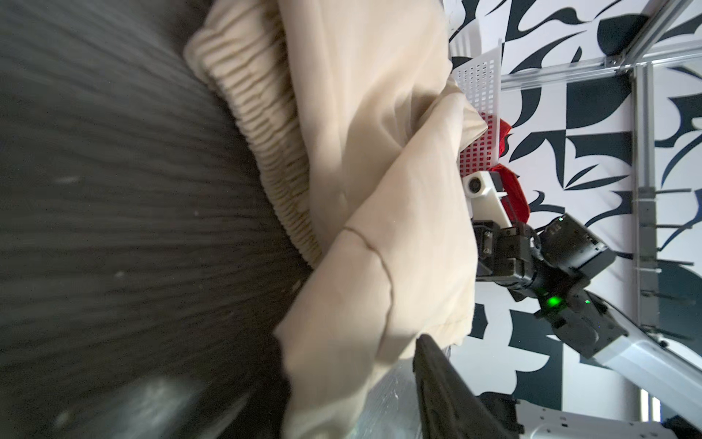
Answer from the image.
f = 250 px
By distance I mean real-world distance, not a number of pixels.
(1) What distance is there between pixel (x=634, y=296) and pixel (x=230, y=413)?
Solution: Around 0.888 m.
(2) Camera distance of pixel (x=645, y=270)?
Solution: Around 0.568 m.
(3) What's the additional depth of pixel (x=585, y=33) compared with pixel (x=224, y=396)?
Solution: Around 0.490 m.
(4) Hey, which is nearer the camera, pixel (x=539, y=79) or pixel (x=634, y=296)?
Solution: Pixel (x=634, y=296).
(5) Estimate the true distance between pixel (x=585, y=33) and pixel (x=595, y=141).
Solution: Around 0.257 m.
